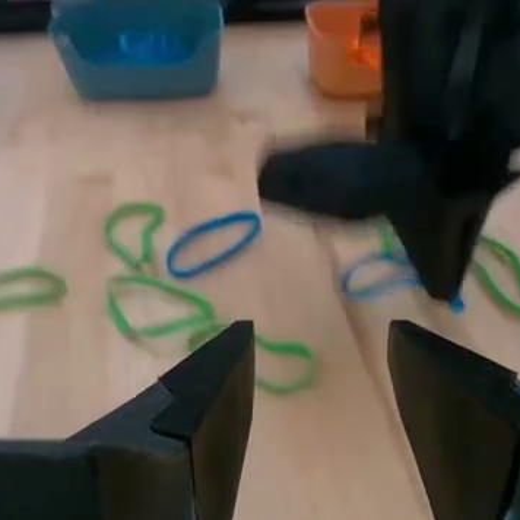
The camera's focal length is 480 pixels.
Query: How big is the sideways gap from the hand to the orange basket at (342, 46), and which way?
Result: 45 mm right
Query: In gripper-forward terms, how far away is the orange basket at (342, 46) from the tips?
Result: 374 mm
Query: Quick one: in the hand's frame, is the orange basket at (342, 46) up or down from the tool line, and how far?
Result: 98 mm up
